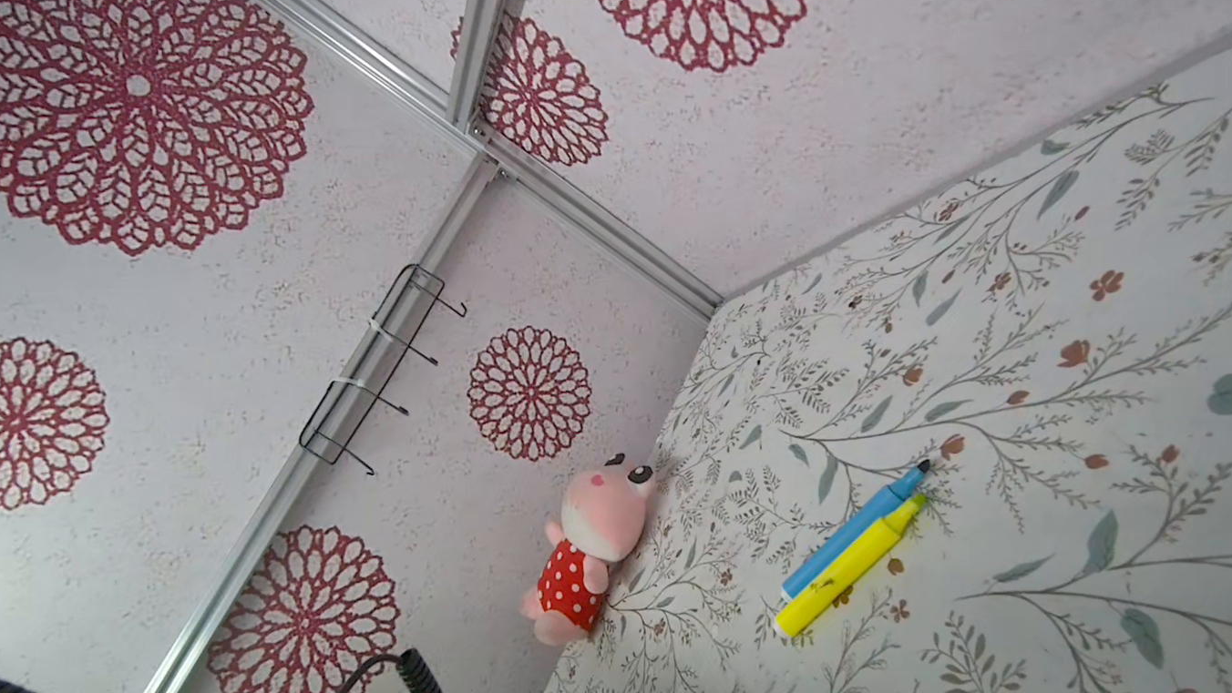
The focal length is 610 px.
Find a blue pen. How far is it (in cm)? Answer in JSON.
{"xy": [899, 490], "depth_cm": 36.5}
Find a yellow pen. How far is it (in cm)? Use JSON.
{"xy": [875, 543], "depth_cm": 36.1}
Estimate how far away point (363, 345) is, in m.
0.733
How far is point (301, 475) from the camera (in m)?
0.699
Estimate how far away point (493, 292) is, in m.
0.823
